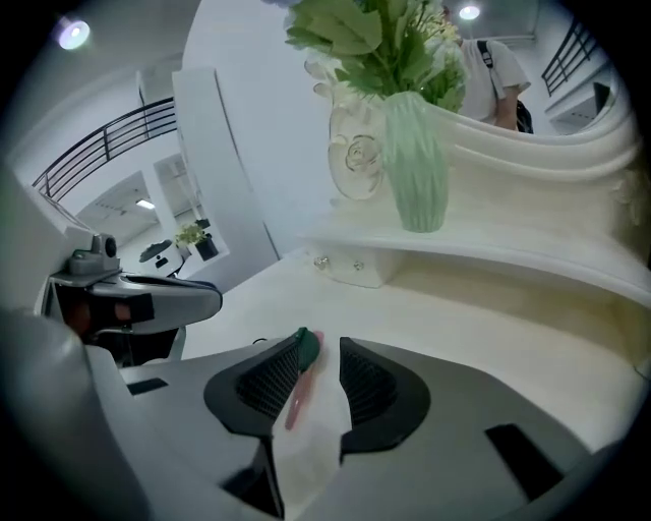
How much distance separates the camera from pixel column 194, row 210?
The image puts pixel column 194, row 210 at a depth of 239.6 cm.
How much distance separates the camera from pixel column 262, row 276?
The image puts pixel column 262, row 276 at a depth of 37.3 cm.
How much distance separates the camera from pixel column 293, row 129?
The image puts pixel column 293, row 129 at a depth of 35.1 cm.
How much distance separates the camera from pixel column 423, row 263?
The image puts pixel column 423, row 263 at a depth of 23.5 cm.
